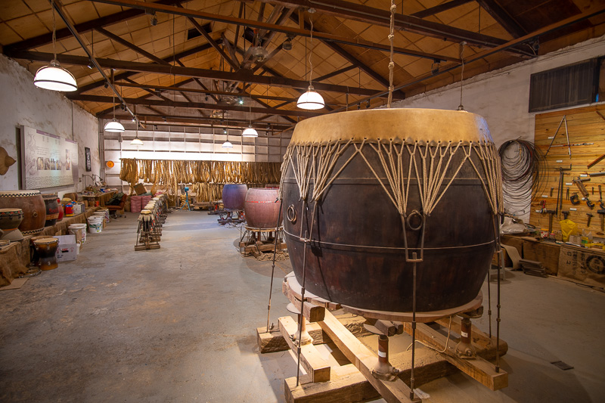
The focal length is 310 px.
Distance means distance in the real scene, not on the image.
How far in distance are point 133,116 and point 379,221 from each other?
11.1 meters

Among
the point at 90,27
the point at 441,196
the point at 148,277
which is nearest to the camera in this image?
the point at 441,196

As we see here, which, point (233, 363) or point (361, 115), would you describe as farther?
point (233, 363)

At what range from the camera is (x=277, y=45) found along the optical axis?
9.68m

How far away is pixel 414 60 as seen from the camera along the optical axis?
757cm

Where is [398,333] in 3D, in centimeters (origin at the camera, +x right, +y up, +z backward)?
(55, -75, -176)

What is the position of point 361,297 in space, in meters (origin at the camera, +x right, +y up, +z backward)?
(0.33, -0.53, -1.72)

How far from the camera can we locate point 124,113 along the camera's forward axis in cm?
1402

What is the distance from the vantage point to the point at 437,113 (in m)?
1.66

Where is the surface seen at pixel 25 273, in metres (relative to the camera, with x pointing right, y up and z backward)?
(-4.22, -1.09, -4.70)

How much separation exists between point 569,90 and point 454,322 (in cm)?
506

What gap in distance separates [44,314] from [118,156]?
12767 millimetres

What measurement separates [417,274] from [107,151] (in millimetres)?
16035

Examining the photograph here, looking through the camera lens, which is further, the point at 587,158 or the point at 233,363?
the point at 587,158

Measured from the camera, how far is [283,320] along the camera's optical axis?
2.66 metres

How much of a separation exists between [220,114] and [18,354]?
12.6m

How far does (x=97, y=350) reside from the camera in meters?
2.74

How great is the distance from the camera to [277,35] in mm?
8438

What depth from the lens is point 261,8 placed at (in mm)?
5922

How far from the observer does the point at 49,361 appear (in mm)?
2568

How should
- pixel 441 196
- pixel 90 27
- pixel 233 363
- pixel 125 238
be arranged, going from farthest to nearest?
pixel 125 238 > pixel 90 27 > pixel 233 363 > pixel 441 196

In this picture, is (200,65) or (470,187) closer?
(470,187)

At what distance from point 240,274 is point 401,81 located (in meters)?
6.97
